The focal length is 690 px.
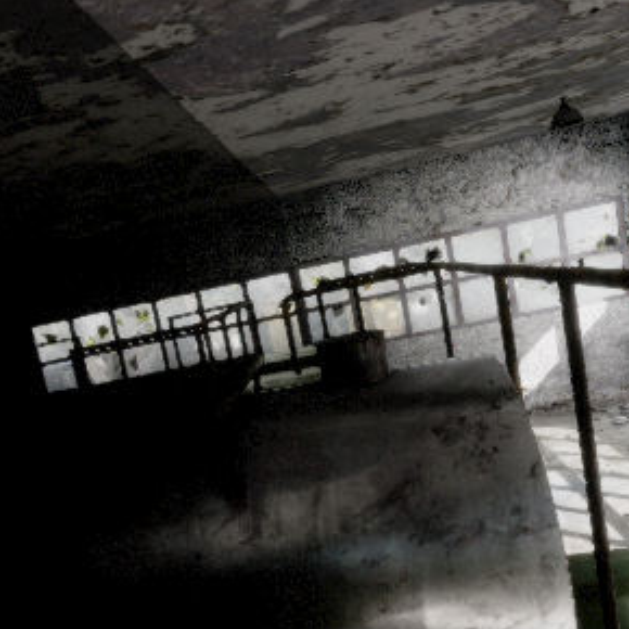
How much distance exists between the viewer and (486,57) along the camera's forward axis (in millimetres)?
8943

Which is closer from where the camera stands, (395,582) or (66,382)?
(395,582)

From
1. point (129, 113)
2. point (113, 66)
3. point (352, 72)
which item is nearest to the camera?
point (113, 66)

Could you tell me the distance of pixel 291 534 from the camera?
240 inches

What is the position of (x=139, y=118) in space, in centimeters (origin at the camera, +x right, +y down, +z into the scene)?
(-191, -206, 746)

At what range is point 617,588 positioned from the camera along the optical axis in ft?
24.1

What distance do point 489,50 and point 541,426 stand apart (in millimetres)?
11680

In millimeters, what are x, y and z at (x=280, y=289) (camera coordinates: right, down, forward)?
(-1393, -787, 25127)

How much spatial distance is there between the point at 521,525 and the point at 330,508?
5.08ft

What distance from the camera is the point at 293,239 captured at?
19.1m

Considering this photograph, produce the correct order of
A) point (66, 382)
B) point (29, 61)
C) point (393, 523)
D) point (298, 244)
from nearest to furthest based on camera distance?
point (29, 61), point (393, 523), point (298, 244), point (66, 382)

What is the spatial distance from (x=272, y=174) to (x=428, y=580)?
9841 mm

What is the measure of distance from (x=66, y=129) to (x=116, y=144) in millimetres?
1235

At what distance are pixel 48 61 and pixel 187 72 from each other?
1.48 m

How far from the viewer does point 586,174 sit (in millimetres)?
18809

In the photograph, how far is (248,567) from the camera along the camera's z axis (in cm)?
604

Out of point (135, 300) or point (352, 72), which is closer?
point (352, 72)

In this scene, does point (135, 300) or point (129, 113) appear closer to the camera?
point (129, 113)

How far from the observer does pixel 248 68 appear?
22.2 feet

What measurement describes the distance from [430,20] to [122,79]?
2822mm

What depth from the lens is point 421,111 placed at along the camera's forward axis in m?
11.4

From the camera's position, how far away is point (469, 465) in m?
6.22

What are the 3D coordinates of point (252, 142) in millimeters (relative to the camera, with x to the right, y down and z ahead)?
(-989, -2438, 10373)
